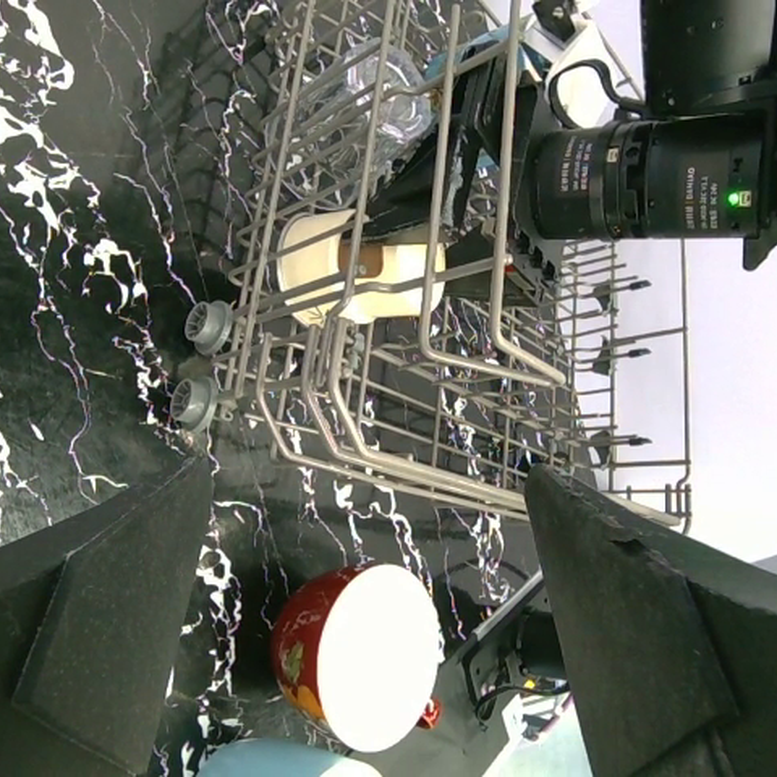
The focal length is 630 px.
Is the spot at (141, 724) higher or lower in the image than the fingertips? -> Lower.
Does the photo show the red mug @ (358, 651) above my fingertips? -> No.
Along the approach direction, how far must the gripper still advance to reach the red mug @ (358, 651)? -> 47mm.
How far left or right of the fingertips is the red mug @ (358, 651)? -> 9mm left.
